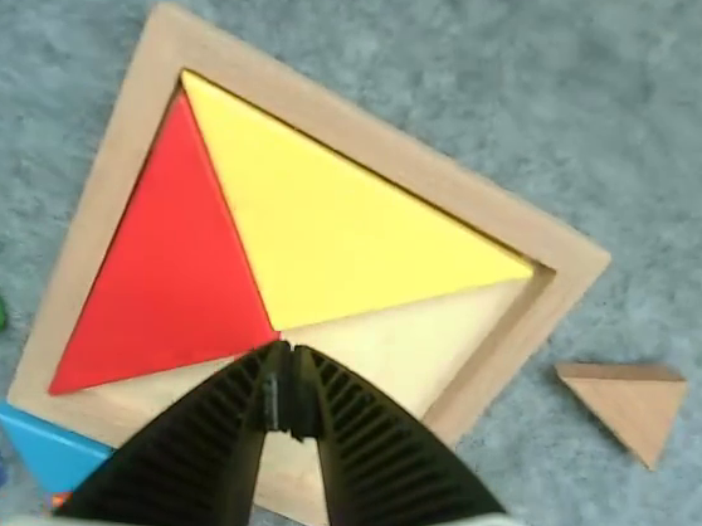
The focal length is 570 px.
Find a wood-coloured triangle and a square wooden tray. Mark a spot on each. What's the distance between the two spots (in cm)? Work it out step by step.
Wood-coloured triangle: pixel (628, 404), depth ≈ 15.7 cm
Square wooden tray: pixel (102, 205), depth ≈ 13.5 cm
Difference across the image ≈ 14.6 cm
Depth difference = 15.7 - 13.5 = 2.2 cm
Distance = √(difference across the image² + depth difference²) = √(14.6² + 2.2²) = 14.8 cm
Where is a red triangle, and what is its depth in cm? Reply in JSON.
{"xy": [171, 271], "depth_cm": 14.3}
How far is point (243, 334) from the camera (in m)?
0.150
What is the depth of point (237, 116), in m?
0.125
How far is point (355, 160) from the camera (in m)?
0.130
